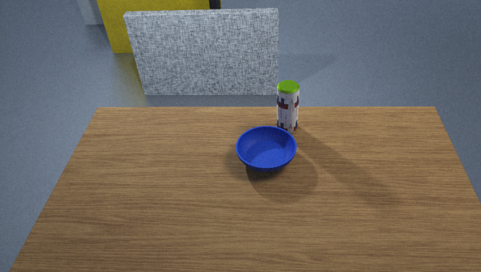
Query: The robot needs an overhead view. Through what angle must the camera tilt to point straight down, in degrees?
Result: Approximately 48°.
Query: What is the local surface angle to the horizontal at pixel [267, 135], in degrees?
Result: Approximately 49°.
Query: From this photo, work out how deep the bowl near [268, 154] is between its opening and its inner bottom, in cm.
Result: Approximately 3 centimetres.
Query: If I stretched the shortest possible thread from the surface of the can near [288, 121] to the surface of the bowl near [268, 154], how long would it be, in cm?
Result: Approximately 2 centimetres.
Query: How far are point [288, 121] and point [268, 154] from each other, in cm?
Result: Approximately 10 centimetres.
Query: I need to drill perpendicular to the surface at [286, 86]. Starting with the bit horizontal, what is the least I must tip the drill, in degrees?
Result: Approximately 90°.
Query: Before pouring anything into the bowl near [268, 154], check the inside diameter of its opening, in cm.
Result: Approximately 13 centimetres.
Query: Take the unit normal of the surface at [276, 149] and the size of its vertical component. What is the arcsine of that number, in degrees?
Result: Approximately 90°.
